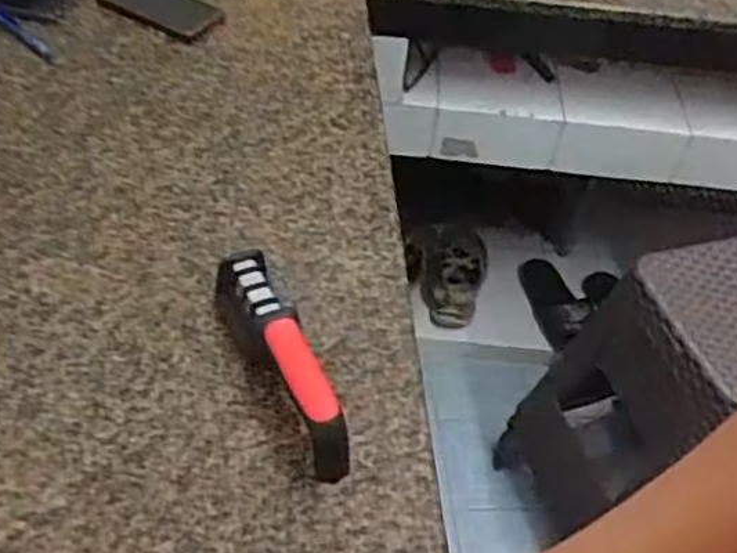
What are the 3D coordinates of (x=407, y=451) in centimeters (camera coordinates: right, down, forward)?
(3.0, 13.9, 67.8)

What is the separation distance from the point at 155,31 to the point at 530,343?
3.540ft

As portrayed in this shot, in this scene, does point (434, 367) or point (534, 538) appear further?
point (434, 367)

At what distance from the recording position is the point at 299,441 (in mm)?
672

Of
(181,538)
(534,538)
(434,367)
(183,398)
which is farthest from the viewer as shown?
(434,367)

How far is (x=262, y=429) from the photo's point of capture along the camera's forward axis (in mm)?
678

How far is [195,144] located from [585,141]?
730 mm

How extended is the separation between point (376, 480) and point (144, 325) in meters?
0.246

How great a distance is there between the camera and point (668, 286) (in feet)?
3.958

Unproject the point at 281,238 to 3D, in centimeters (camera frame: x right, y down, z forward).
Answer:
(-8.5, -3.7, 82.7)

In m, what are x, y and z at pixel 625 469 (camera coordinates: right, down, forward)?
(0.485, 0.364, 1.631)

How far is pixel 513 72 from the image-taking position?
1.343 m

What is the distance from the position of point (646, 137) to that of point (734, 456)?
40.99 inches

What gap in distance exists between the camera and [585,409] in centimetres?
166.1

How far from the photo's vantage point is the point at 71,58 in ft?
3.310

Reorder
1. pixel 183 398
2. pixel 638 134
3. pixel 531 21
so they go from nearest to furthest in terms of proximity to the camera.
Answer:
pixel 183 398
pixel 531 21
pixel 638 134

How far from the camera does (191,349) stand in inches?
28.62

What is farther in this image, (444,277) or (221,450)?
(444,277)

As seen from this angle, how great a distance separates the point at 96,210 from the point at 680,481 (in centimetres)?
60.2

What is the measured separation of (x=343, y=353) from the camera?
741 mm

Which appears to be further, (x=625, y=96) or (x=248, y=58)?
(x=625, y=96)

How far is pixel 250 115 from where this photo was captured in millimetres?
966

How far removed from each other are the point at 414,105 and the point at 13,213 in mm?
721
